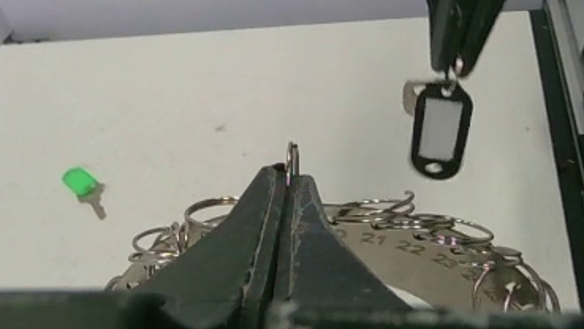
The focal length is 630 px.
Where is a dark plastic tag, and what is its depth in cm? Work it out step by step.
Location: (443, 114)
Endpoints: (414, 128), (467, 134)
Span in the image = √((467 - 414)² + (134 - 128)²) = 53 px
Physical span ≈ 2.1 cm
Distance from the camera = focal length × physical span / span in the image = 630 × 2.1 / 53 = 25.0 cm
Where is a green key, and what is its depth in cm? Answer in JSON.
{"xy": [87, 190], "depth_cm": 59.6}
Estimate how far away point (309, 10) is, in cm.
80.4
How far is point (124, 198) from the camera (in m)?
0.586
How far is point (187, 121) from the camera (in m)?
0.657
